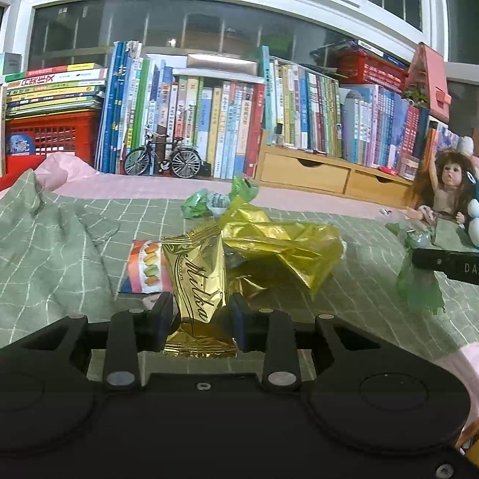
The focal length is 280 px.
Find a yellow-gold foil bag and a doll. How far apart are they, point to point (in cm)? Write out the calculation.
Yellow-gold foil bag: at (195, 260), depth: about 14.6 cm
Doll: at (430, 193), depth: about 56.1 cm
Gap across the image: about 64.6 cm
Depth gap = 56.1 - 14.6 = 41.5 cm
Straight-line distance = sqrt(gap across the image^2 + depth gap^2) = sqrt(64.6^2 + 41.5^2) = 76.8 cm
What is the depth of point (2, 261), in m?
0.228
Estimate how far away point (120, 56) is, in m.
0.459
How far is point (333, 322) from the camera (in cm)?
8.5
